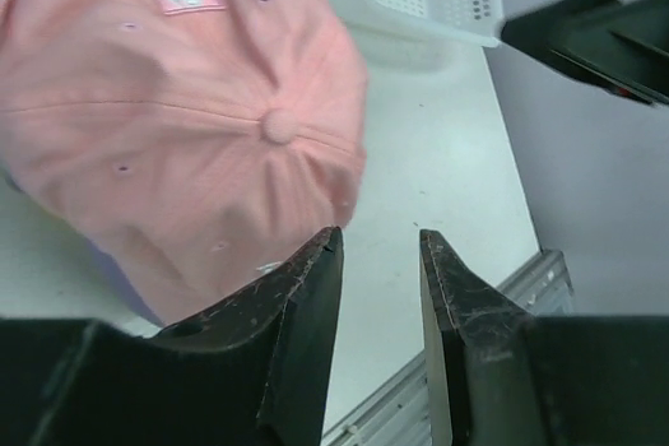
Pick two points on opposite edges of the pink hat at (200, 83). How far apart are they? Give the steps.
Physical size ≈ 16.2 cm
Edges: (24, 190), (329, 6)
Apparent size = √((329 − 24)² + (190 − 6)²) = 356 px
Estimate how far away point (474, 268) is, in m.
0.743
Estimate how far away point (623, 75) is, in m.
0.285
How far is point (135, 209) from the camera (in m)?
0.203
